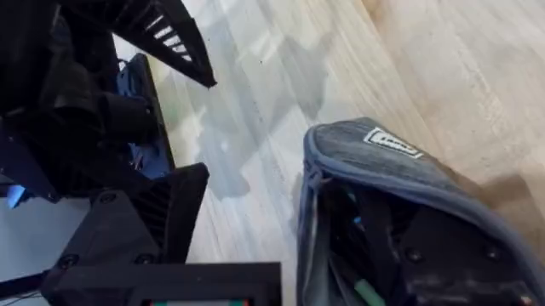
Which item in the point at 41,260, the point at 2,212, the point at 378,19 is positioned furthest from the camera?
the point at 41,260

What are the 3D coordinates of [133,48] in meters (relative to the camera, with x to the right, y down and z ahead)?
(-0.219, -0.155, 0.478)

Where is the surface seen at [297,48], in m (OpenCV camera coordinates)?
(0.021, -0.098, 0.303)

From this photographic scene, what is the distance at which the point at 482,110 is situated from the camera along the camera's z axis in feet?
0.70

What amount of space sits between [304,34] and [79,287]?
26.9 cm

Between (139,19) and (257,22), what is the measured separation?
191 mm

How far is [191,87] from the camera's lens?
15.50 inches

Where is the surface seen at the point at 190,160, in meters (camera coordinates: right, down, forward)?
(-0.106, 0.015, 0.386)

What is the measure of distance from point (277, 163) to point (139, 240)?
19.6 cm

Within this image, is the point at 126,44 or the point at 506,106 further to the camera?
the point at 126,44

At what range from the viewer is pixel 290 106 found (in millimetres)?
304

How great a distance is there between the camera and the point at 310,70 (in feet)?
0.96

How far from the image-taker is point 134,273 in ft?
0.34

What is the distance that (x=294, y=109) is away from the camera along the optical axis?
0.30m

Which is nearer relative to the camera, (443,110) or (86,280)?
(86,280)

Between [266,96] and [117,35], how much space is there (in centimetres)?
17.1

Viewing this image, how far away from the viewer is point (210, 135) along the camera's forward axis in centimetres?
36.8

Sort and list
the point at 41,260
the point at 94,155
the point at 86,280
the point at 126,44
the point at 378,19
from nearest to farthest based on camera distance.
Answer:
the point at 86,280 → the point at 94,155 → the point at 378,19 → the point at 126,44 → the point at 41,260

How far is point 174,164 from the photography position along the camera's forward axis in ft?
1.32

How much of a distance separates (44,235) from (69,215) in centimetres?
19.0

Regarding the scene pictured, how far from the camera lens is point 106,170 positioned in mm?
226

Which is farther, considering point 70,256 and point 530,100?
point 530,100

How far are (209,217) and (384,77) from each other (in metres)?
0.24
